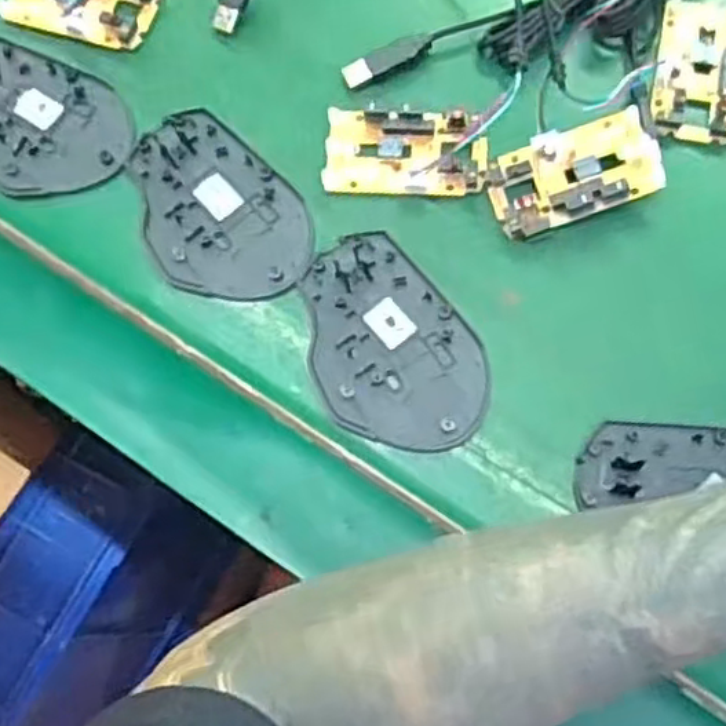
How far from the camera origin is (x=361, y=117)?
0.443 m

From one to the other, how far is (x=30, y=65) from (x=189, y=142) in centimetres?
10.1

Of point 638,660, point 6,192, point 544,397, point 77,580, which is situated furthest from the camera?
point 77,580

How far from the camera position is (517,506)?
38.3cm

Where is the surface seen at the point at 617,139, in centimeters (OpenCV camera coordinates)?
(12.3, -10.7, 41.7)

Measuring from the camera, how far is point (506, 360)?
0.403 meters

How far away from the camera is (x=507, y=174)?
0.427 m

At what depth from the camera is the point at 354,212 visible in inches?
17.13

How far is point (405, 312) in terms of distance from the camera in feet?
1.357

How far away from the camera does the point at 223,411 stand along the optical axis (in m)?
0.404

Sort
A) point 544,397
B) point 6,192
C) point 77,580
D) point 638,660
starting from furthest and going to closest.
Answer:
point 77,580 > point 6,192 > point 544,397 > point 638,660

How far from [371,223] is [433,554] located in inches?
7.27

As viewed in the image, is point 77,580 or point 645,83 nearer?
point 645,83

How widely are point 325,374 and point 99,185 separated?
0.509 feet

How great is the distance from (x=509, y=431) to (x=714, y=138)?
181 mm

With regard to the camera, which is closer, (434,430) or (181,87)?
(434,430)

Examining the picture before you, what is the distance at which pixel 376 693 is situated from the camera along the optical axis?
0.910 feet

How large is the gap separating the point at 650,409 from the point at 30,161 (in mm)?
329

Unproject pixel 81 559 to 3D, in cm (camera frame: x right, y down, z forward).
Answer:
(-25.0, 17.7, 82.0)

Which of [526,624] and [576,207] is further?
[576,207]

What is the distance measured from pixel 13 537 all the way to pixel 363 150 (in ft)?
1.828

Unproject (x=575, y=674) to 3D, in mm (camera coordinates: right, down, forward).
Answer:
(69, 100, 282)

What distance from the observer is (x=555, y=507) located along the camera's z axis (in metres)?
0.380
